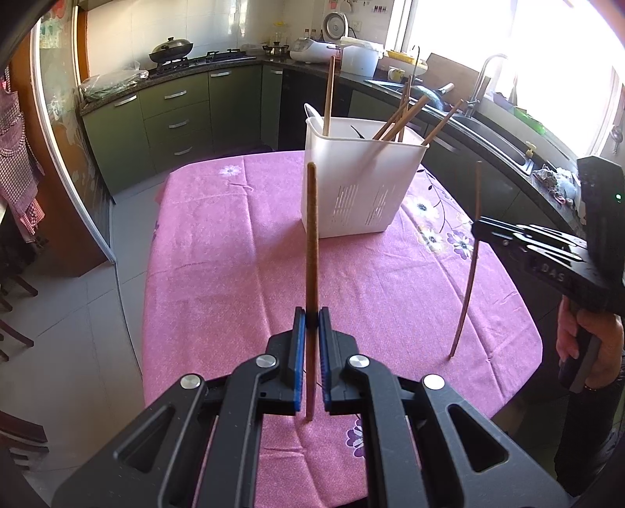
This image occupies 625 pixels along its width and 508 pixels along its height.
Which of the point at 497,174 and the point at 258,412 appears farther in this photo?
the point at 497,174

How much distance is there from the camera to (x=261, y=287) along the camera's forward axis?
0.288m

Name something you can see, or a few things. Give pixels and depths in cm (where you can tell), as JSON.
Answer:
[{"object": "white slotted utensil holder", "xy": [361, 184], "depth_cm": 27.4}, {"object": "pink flowered tablecloth", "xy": [234, 254], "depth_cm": 31.3}, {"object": "dark brown chopstick", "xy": [311, 254]}, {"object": "sink", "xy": [488, 129], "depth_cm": 80.7}]

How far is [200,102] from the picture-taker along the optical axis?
4.144 feet

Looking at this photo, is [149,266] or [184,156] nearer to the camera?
[149,266]

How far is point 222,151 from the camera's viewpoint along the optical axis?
5.540 ft

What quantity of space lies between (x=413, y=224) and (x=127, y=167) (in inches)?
69.68

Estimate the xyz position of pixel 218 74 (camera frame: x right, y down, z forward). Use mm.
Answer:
(-609, -1207, 1177)

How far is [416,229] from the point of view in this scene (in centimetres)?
38.6

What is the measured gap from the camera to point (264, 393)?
70 millimetres

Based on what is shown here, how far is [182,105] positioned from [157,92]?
0.704ft

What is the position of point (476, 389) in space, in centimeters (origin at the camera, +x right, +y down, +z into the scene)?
(21.6, 17.4, 22.1)

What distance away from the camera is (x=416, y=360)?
0.247 metres

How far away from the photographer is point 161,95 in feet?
3.430

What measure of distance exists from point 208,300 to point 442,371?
300mm

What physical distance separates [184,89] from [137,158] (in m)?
0.573

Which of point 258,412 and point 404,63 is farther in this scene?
point 404,63

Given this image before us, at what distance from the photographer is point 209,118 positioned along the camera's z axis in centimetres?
140.1
